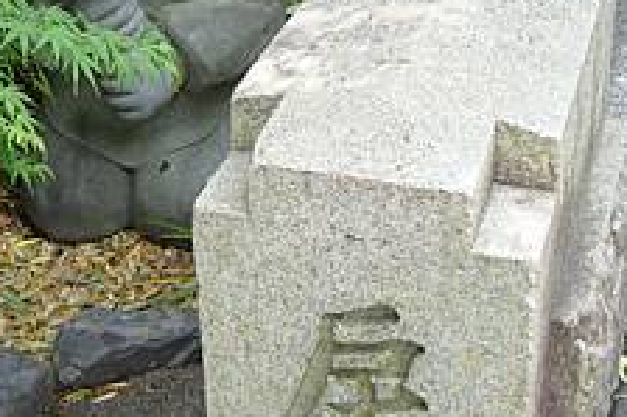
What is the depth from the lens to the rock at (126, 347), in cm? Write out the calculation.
Opposite edges: (52, 353), (200, 338)
True span across the line of sight ≈ 36.8 cm
Span in pixels = √((200 − 52)² + (353 − 338)²) = 149 px
Focal length ≈ 1350 px
Distance = focal length × true span ÷ span in pixels = 1350 × 36.8 ÷ 149 = 333.4 cm
